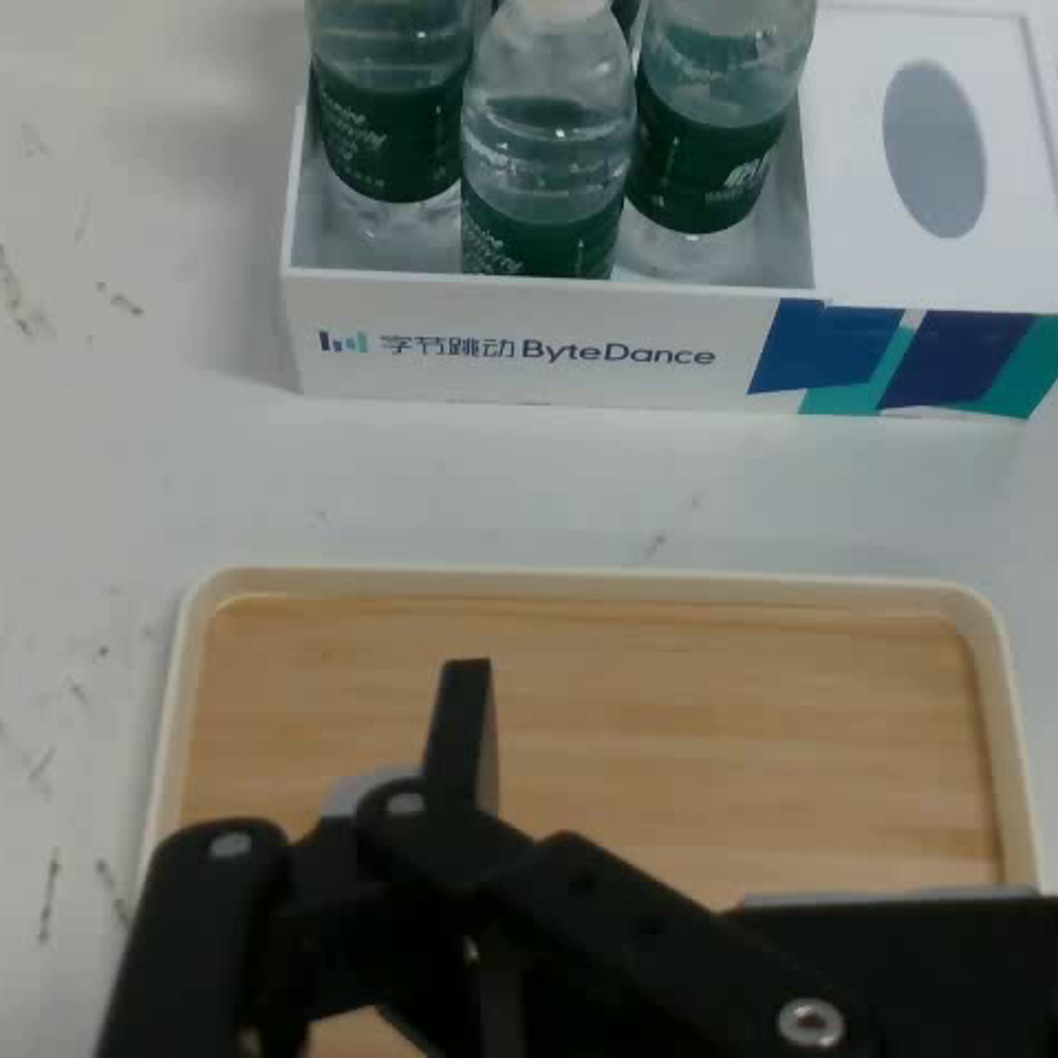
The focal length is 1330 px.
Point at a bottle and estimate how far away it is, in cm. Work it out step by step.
Position in the image: (552, 100)
Edges: (463, 138), (633, 138)
Span in the image = 633 - 463 = 170 px
Physical span ~ 5.6 cm
Distance = focal length * physical span / span in the image = 1330 * 5.6 / 170 = 43.8 cm
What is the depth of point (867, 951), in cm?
11.1
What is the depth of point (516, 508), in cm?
51.8
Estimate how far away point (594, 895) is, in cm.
11.3
